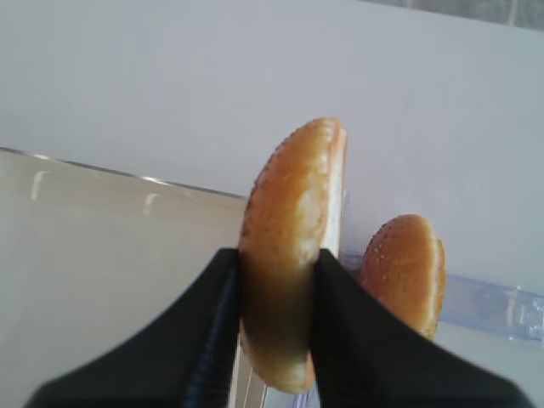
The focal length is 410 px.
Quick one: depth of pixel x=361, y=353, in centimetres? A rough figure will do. Approximately 7 cm.
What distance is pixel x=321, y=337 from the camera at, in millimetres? Approximately 99 mm.
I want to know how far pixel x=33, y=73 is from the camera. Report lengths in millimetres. Approximately 339 mm.
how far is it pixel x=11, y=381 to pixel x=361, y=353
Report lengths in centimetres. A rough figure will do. Approximately 35 cm.
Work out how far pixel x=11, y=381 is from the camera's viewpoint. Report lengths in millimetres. Approximately 319 mm.
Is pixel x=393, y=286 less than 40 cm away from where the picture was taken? Yes.
